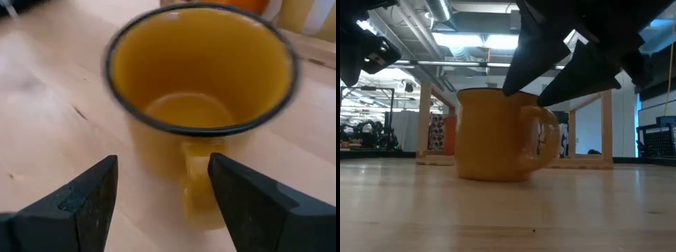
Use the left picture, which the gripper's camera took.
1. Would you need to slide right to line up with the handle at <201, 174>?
Yes.
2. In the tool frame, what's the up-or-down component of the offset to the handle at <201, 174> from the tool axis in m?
0.005 m down.
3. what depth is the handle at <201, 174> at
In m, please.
0.112 m.
